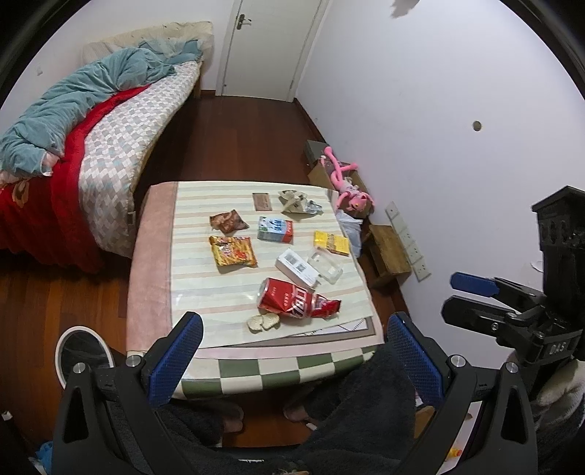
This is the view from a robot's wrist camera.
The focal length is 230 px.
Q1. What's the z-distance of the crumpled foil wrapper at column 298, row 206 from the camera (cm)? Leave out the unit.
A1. 61.6

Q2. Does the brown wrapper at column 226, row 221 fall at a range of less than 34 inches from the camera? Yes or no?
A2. yes

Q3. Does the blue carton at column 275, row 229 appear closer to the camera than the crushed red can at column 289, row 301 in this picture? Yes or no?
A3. no

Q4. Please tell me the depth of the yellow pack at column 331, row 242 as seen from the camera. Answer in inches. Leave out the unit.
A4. 24.1

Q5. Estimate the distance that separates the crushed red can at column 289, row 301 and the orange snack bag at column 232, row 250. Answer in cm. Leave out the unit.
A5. 18.0

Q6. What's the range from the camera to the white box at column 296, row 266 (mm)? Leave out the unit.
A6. 514

